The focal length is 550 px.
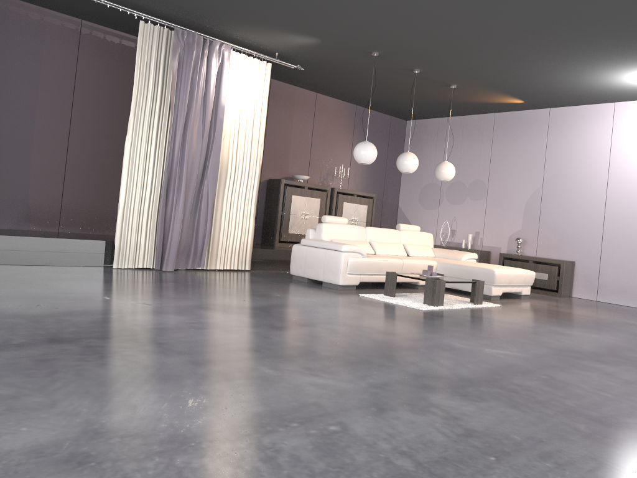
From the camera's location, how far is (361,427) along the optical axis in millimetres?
2103

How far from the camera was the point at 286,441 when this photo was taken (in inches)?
74.6

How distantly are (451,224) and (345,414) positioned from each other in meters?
8.40

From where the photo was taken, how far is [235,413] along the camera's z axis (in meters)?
2.11

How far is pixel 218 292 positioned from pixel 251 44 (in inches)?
143

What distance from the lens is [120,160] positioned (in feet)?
24.2

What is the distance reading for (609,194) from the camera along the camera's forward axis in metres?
8.24

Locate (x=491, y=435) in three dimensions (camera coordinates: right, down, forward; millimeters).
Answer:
(674, 875, 2151)

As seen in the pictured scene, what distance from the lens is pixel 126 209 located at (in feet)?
20.7

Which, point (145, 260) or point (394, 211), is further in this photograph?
point (394, 211)

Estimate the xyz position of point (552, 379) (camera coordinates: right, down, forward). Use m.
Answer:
(1.34, 0.96, 3.15)

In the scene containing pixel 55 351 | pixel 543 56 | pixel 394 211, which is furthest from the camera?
pixel 394 211

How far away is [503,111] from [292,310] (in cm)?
659

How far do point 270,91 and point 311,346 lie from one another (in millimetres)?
6305

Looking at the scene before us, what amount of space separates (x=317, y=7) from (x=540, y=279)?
17.7 feet

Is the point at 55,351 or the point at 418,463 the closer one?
the point at 418,463

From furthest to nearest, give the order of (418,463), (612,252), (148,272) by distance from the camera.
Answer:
1. (612,252)
2. (148,272)
3. (418,463)

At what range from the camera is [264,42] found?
7143 mm

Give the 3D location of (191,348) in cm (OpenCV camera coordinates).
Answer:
(-70, 75, 303)

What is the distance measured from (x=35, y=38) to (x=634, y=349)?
7092mm

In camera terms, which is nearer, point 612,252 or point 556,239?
point 612,252

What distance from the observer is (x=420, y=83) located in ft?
27.4

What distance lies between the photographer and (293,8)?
588 cm
